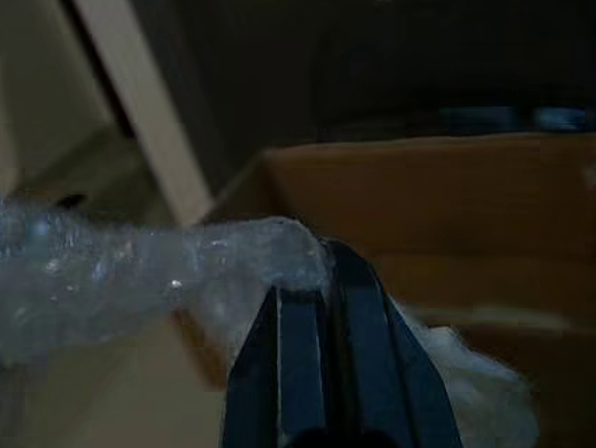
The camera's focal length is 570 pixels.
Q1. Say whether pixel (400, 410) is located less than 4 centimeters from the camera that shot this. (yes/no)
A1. no

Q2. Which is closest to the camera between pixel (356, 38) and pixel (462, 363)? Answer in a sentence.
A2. Pixel (462, 363) is closer to the camera.

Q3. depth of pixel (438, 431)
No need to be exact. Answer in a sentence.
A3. It's 7 centimeters away.

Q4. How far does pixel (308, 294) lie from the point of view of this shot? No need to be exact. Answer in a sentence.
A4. The depth is 9 centimeters.

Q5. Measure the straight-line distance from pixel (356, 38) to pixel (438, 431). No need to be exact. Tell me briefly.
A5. About 86 centimeters.

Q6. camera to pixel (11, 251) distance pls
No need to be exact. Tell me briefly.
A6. Estimated at 13 centimeters.

